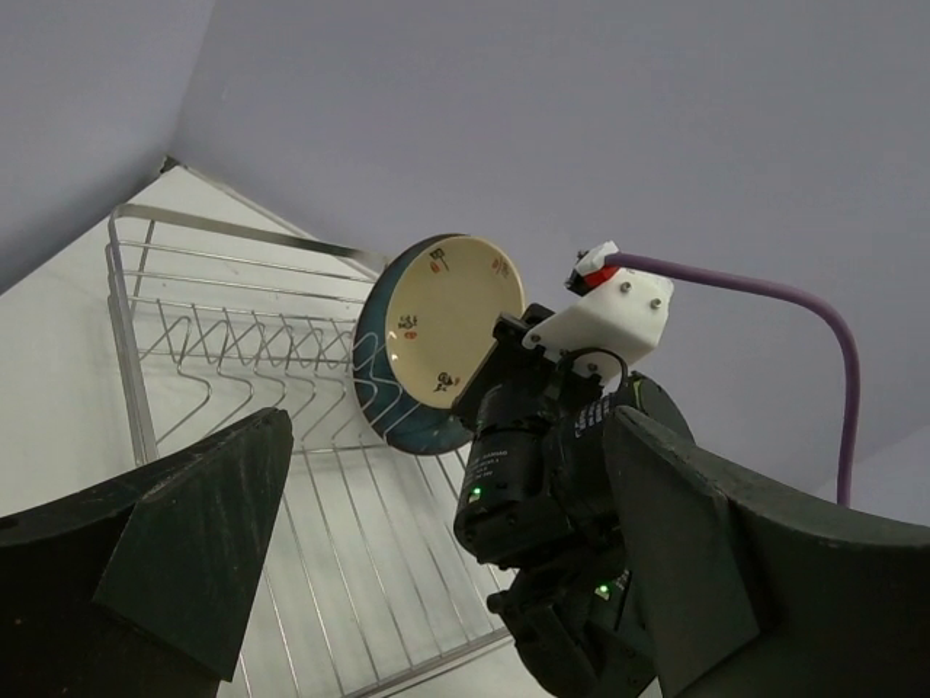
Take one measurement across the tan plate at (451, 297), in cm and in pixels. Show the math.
True size ~ 15.0 cm
Edges: (397, 377), (498, 247)
Size in pixels = sqrt((498 - 397)**2 + (377 - 247)**2) = 165 px
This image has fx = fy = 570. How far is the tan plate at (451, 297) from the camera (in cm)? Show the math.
Depth = focal length * true size / size in pixels = 570 * 15.0 / 165 = 51.8 cm
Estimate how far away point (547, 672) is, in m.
0.276
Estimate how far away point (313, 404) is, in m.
0.564
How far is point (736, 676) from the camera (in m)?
0.082
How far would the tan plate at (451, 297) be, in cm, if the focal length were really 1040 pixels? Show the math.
Depth = focal length * true size / size in pixels = 1040 * 15.0 / 165 = 94.5 cm
